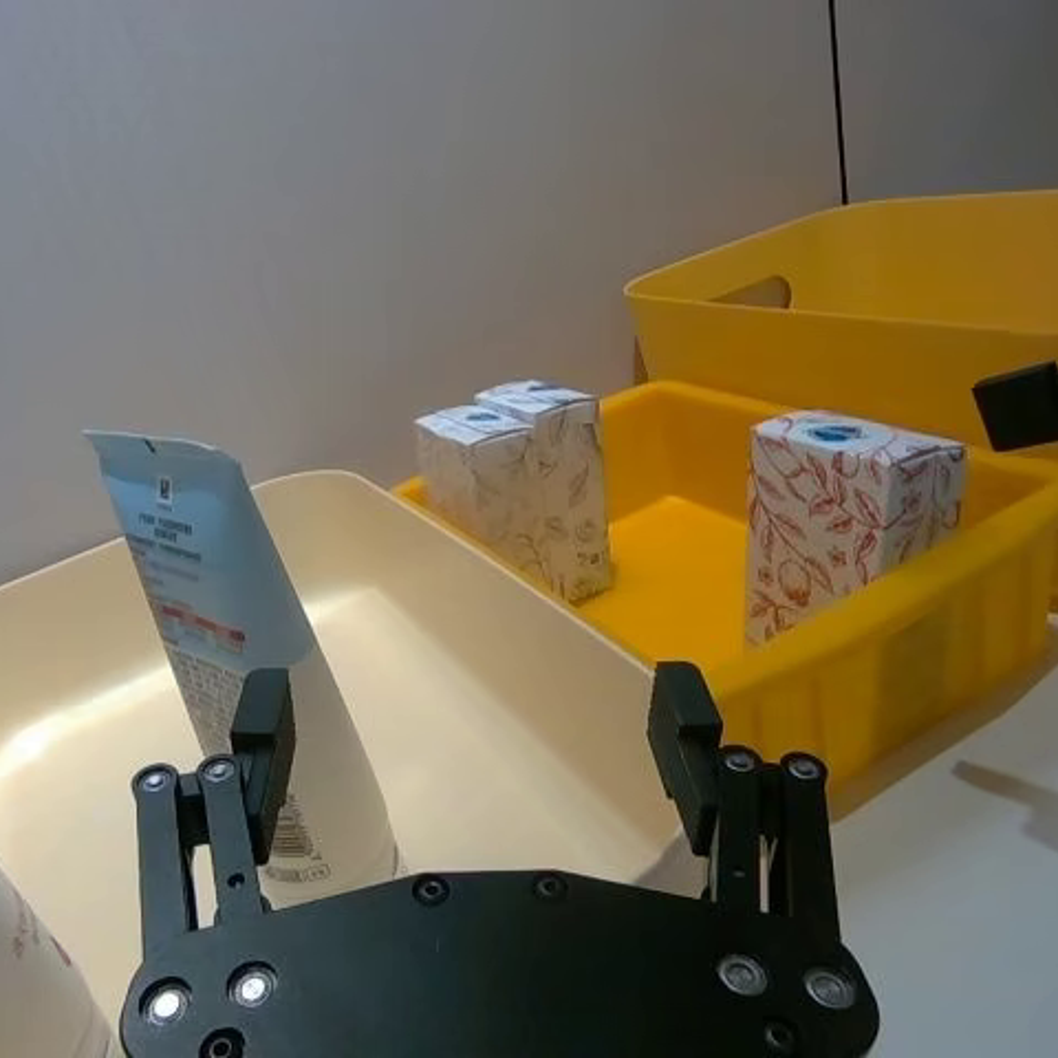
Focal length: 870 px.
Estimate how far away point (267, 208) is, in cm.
43.7
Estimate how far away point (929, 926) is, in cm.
24.0
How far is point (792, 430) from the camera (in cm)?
29.6
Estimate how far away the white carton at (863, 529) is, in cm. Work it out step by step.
True size ≈ 6.6 cm
Edges: (749, 527), (950, 531)
Size in pixels = √((950 - 749)² + (531 - 527)²) = 201 px
Distance = focal length · true size / size in pixels = 870 · 6.6 / 201 = 28.6 cm
